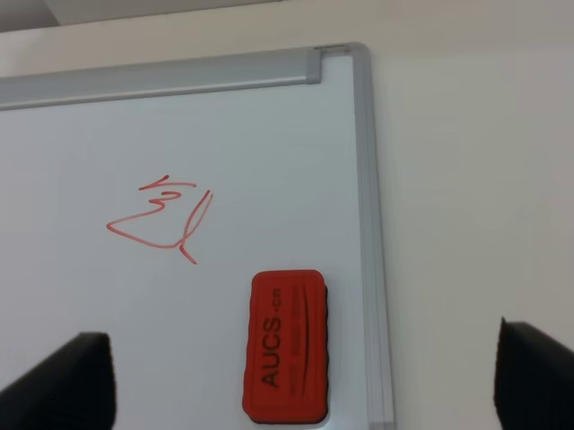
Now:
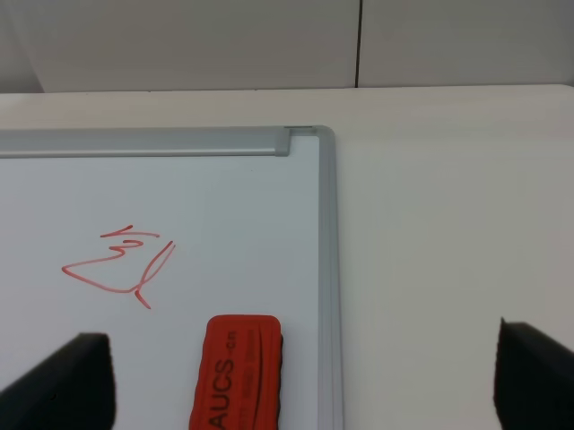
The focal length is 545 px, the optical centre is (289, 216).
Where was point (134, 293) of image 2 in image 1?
[178, 248]
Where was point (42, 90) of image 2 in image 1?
[57, 22]
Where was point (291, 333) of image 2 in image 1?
[336, 282]
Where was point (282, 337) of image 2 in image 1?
[326, 288]
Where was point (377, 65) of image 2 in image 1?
out of view
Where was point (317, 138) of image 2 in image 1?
[350, 58]
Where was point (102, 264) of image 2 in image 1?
[144, 219]
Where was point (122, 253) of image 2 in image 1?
[162, 206]
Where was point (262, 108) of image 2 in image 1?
[289, 26]
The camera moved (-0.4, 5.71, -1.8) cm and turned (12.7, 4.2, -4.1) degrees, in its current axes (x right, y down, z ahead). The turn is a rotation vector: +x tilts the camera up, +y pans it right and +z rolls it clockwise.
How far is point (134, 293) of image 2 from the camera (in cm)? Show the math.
Same point in image 1: (178, 248)
Lens distortion: small
With the camera's turn undone = (178, 248) rotated by (-12.7, -4.2, 4.1) degrees = (124, 364)
Disparity in y = 364 − 293 = 71 px
Pixels from centre = 364 − 216 = 148 px
Depth = (focal length × move down − pixels from centre × move ahead) ÷ disparity = (545 × 5.71 − 148 × (-1.8)) ÷ 71 = (3111.95 − (-266.4)) ÷ 71 = 3378.35 ÷ 71 = 47.6 cm
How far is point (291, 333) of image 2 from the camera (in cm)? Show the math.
Same point in image 1: (336, 282)
Lens distortion: small
With the camera's turn undone = (336, 282) rotated by (-12.7, -4.2, 4.1) degrees = (288, 412)
Disparity in y = 412 − 333 = 79 px
Pixels from centre = 412 − 216 = 196 px
Depth = (focal length × move down − pixels from centre × move ahead) ÷ disparity = (545 × 5.71 − 196 × (-1.8)) ÷ 79 = (3111.95 − (-352.8)) ÷ 79 = 3464.75 ÷ 79 = 43.9 cm
